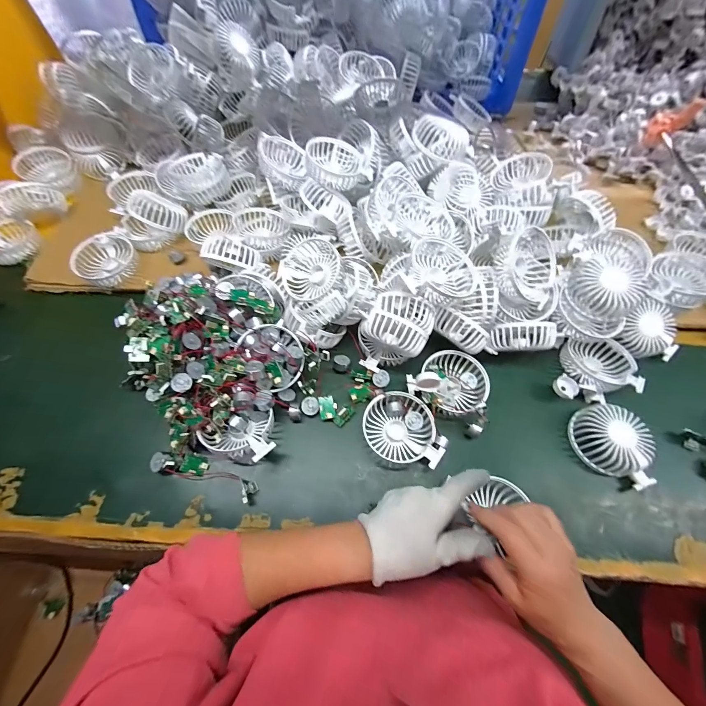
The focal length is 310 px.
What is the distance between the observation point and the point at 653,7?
64.3cm

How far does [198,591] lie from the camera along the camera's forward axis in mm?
251

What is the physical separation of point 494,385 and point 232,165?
24.90 inches

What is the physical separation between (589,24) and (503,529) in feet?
3.215

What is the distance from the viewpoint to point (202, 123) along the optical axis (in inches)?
23.55

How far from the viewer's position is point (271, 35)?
2.135 ft

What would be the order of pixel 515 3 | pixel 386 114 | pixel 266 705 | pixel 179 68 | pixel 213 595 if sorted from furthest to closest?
pixel 515 3, pixel 179 68, pixel 386 114, pixel 213 595, pixel 266 705

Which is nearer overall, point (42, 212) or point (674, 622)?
point (42, 212)

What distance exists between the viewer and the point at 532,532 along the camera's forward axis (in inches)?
10.86

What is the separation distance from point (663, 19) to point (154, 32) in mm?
1086

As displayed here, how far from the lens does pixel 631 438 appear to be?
1.245 ft

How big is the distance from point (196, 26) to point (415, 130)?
1.735 feet

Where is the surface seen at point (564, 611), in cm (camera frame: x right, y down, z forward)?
(17.1, 20.8, 25.2)

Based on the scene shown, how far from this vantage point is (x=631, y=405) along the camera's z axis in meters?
0.536

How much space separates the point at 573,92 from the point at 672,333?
593 millimetres

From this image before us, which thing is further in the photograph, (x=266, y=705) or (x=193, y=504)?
(x=193, y=504)

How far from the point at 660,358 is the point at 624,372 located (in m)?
0.076

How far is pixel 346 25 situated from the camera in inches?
26.63

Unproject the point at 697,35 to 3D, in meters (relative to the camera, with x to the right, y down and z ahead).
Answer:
(0.699, -0.645, 0.634)

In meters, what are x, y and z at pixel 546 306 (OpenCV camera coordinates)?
(0.257, -0.062, 0.416)

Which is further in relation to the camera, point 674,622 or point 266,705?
point 674,622

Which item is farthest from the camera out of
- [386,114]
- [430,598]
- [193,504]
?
[386,114]

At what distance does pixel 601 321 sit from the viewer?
0.421 meters
